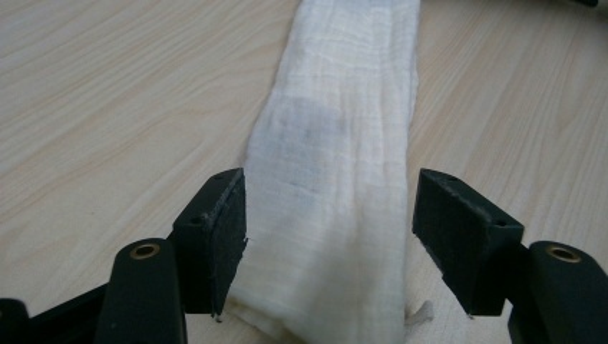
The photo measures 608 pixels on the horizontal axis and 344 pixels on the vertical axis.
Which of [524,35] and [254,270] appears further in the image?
[524,35]

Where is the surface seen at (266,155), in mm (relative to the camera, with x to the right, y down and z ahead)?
(-20, -9, 167)

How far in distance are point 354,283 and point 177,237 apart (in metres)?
0.093

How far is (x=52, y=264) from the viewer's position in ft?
0.433

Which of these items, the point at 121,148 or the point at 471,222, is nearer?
the point at 471,222

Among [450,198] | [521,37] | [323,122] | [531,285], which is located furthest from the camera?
[521,37]

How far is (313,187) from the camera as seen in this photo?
0.523ft

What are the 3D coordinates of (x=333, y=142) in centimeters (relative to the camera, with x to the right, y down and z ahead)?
(1.6, -1.7, 17.4)

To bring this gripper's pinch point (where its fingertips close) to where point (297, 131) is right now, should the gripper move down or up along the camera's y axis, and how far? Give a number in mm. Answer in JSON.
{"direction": "up", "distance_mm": 31}

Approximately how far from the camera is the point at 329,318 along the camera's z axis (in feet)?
0.426

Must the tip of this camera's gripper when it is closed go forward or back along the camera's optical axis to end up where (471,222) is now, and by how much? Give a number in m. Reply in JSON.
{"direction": "back", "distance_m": 0.039}

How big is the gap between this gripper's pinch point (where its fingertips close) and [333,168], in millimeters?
53

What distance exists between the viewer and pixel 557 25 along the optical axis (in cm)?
24.6

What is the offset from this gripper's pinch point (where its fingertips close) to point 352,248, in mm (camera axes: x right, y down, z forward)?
(13, 28, 31)

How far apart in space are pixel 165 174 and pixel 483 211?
5.55 inches

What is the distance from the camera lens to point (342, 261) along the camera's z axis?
0.142m

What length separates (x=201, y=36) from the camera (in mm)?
211

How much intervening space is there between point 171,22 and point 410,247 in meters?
0.212

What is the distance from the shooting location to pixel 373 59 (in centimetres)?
21.1

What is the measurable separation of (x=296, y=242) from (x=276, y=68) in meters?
0.115

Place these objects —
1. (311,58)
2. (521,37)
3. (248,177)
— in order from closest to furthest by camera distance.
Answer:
(248,177), (311,58), (521,37)

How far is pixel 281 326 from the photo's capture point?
0.417ft

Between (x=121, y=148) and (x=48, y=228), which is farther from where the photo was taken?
(x=121, y=148)

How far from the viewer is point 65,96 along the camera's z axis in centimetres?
17.7

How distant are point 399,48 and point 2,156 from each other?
0.241 m

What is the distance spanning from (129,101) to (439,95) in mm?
188

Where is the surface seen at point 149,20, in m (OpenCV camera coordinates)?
(-0.107, -0.106, 0.215)
